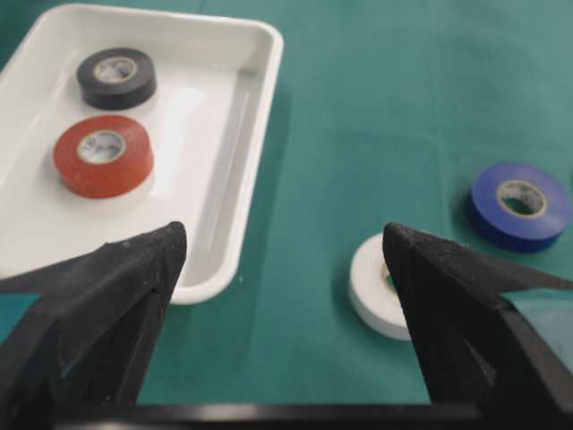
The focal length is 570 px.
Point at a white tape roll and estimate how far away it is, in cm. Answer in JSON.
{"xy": [374, 300], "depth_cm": 36.5}
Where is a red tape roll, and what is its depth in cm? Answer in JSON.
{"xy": [104, 154], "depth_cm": 43.8}
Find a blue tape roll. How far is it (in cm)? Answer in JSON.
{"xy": [517, 206], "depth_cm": 43.4}
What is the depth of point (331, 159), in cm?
46.5
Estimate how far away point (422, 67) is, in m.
0.543
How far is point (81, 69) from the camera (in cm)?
48.3
